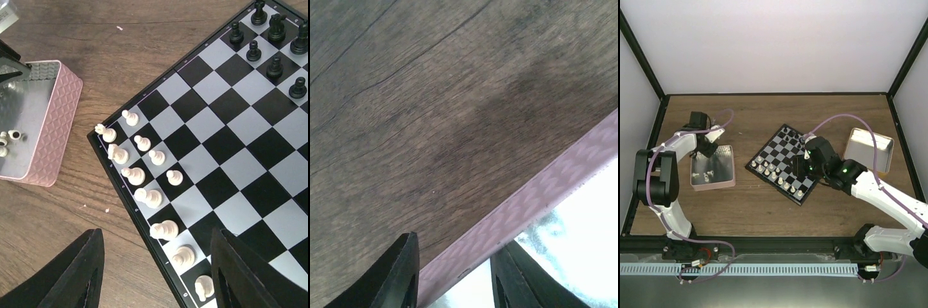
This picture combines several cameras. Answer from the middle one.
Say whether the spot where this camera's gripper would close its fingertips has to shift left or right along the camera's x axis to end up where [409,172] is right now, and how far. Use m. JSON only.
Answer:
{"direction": "left", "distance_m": 0.026}

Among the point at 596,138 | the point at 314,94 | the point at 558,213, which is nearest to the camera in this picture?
the point at 596,138

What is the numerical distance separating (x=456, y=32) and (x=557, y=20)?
4.6 cm

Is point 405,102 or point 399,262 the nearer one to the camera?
point 399,262

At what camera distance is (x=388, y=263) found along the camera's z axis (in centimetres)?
6.6

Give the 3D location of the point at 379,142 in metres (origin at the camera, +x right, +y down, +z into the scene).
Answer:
(-0.046, -0.006, 0.136)

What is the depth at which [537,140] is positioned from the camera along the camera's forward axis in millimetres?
118

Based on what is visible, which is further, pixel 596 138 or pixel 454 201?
pixel 454 201

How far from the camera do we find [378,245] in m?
0.142

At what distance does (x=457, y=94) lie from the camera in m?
0.124

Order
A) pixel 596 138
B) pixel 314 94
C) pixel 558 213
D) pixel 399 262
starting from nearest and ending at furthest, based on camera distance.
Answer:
pixel 399 262
pixel 596 138
pixel 558 213
pixel 314 94

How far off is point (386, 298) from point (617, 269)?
107 millimetres

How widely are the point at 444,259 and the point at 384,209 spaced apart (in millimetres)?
46

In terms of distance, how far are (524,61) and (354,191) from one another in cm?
11.5

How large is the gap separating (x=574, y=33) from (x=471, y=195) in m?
0.087

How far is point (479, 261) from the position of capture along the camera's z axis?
8.3 centimetres

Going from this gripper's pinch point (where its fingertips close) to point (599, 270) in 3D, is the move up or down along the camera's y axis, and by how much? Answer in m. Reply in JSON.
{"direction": "down", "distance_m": 0.018}

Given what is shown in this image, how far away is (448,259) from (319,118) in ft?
0.354

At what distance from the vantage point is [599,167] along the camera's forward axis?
7.6 centimetres

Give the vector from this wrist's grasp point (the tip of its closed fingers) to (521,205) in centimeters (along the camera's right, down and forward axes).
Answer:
(2.5, -1.6, 0.0)

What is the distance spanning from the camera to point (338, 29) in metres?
0.135

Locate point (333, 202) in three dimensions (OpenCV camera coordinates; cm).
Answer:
(-7.8, 2.9, 14.6)

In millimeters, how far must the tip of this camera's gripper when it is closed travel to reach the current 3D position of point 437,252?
45

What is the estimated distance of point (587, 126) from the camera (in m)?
0.113

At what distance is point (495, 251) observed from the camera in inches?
3.23

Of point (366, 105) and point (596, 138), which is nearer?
point (596, 138)

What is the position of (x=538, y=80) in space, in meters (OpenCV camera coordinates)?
(0.034, -0.034, 0.116)
